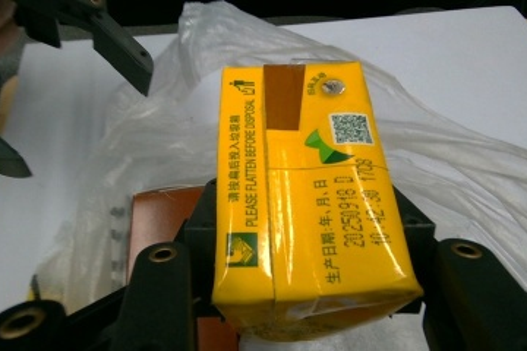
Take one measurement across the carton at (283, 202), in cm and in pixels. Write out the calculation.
True size ≈ 3.6 cm
Endpoints: (218, 205), (396, 198)
Size in pixels = √((396 - 218)² + (205 - 198)²) = 178 px
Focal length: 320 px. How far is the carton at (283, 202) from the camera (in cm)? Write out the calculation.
Distance = focal length × true size / size in pixels = 320 × 3.6 / 178 = 6.5 cm
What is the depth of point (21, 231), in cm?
20.5
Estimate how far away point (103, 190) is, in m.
0.180
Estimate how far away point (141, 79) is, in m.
0.166
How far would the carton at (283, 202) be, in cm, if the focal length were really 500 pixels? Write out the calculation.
Distance = focal length × true size / size in pixels = 500 × 3.6 / 178 = 10.1 cm
